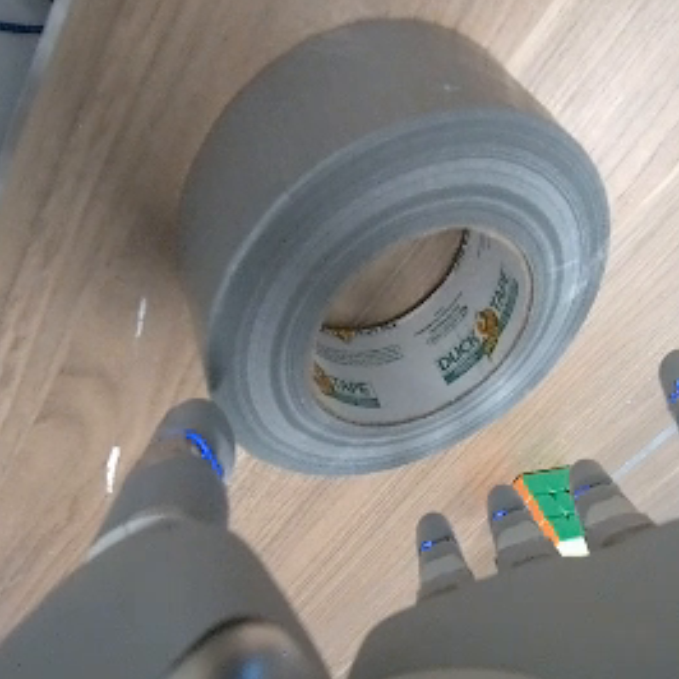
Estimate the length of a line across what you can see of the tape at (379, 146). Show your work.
Physical span ≈ 14.0 cm
Edge pixels: (224, 109), (517, 402)
Span in pixels = sqrt((517 - 224)^2 + (402 - 109)^2) = 414 px
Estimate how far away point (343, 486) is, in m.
0.33
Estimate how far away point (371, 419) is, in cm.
21.0
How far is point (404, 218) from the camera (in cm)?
14.8
